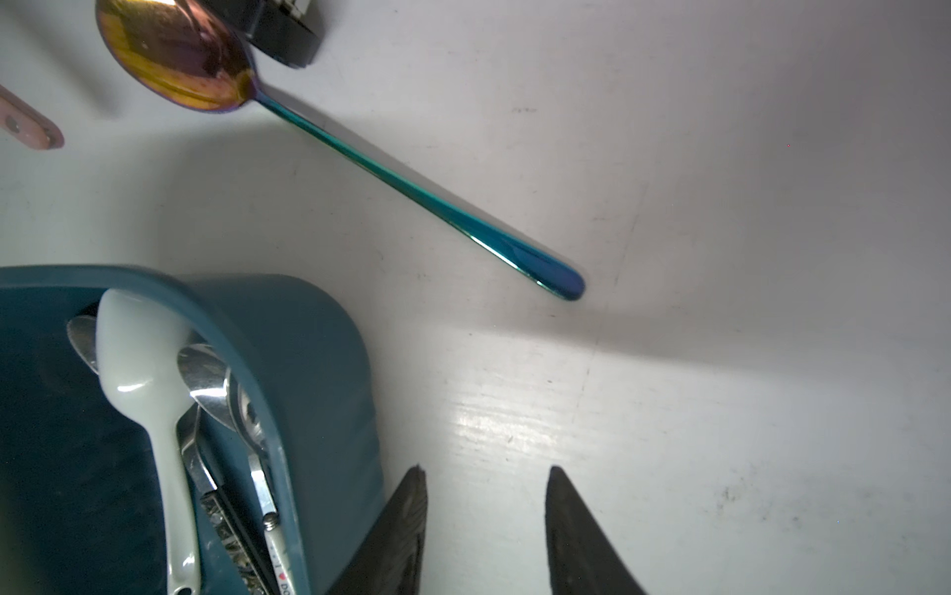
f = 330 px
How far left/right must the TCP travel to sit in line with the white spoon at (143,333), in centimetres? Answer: Probably 14 cm left.
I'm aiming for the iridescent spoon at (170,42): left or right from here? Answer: For the iridescent spoon at (170,42), it's left.
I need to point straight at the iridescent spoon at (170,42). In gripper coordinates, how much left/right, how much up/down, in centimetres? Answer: It's 12 cm left and 11 cm up.
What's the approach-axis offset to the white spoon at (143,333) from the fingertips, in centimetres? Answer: Around 6 cm forward.
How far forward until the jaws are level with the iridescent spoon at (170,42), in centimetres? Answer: 9 cm along the approach axis.
